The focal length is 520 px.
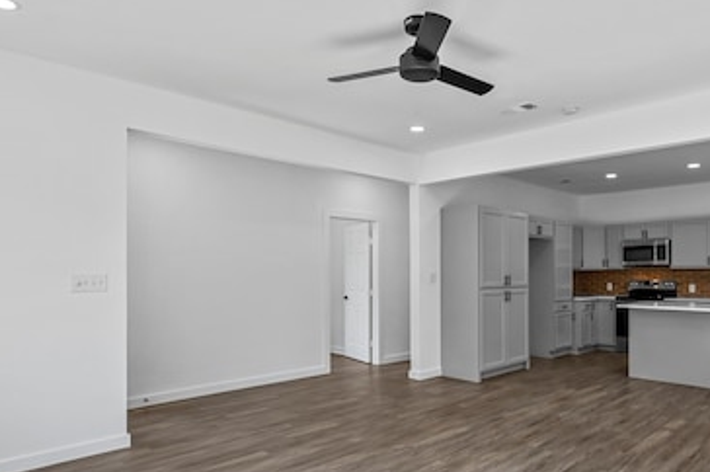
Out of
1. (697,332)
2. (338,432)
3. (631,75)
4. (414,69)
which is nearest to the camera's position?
(414,69)

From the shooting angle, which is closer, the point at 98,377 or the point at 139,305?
the point at 98,377

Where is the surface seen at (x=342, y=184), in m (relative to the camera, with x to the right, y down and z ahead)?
(-0.11, -0.66, 7.07)

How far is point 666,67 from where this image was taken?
342 centimetres

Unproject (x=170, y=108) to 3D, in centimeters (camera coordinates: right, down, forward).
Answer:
(-139, -98, 448)

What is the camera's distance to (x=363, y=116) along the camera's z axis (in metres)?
4.85

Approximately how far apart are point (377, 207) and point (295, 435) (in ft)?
12.7

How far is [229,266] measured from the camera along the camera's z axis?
609 cm

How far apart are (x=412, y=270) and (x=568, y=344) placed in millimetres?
3237

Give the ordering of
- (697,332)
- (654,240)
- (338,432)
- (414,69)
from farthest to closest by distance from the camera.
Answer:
(654,240) > (697,332) > (338,432) > (414,69)

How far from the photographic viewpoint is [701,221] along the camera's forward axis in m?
7.23

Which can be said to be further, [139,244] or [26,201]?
[139,244]

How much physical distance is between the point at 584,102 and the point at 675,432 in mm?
2796

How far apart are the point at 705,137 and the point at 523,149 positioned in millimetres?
1712

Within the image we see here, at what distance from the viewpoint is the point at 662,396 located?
4.84 metres

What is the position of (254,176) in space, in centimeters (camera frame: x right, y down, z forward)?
(-109, -65, 631)

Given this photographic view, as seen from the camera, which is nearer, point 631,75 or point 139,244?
point 631,75

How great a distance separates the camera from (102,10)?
3198mm

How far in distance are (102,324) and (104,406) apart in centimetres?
60

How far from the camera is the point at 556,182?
7757 millimetres

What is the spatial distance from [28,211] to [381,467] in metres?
2.88

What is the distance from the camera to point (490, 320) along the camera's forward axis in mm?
6217

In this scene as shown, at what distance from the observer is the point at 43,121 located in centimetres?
397
